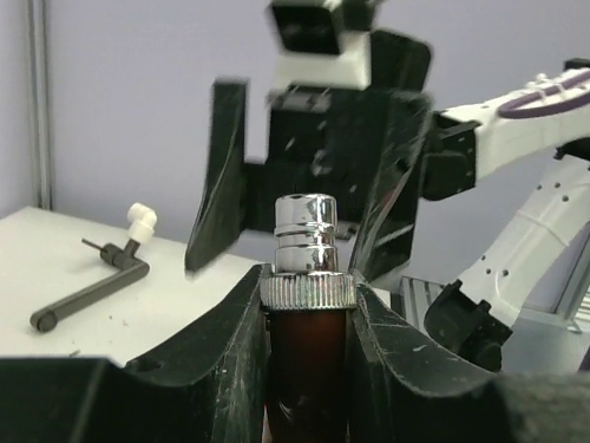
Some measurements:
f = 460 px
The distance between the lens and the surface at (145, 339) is 23.7 in.
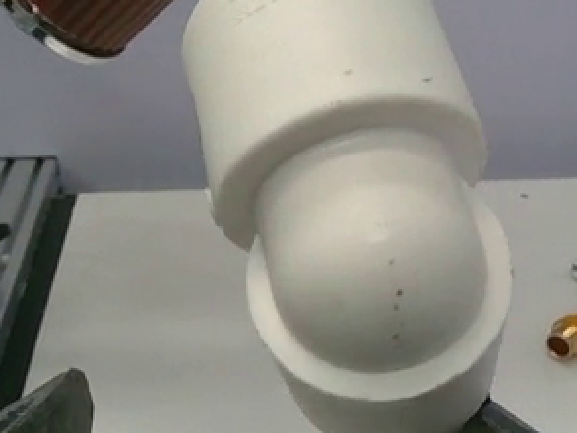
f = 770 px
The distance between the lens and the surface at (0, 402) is 19.1 in.
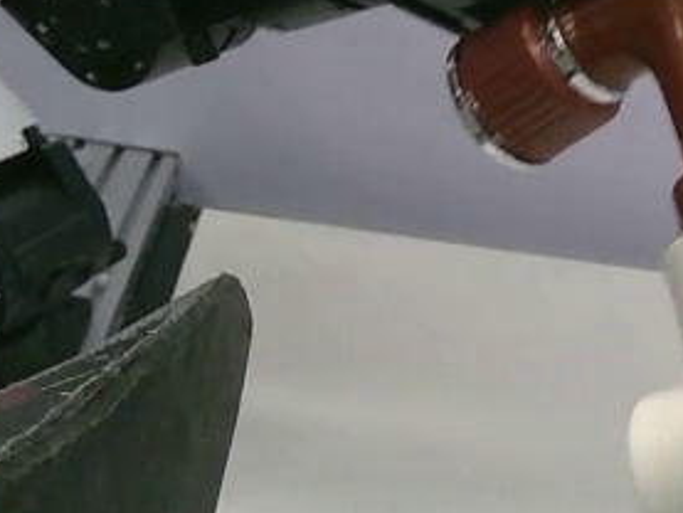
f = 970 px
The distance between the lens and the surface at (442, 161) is 31.6 in.
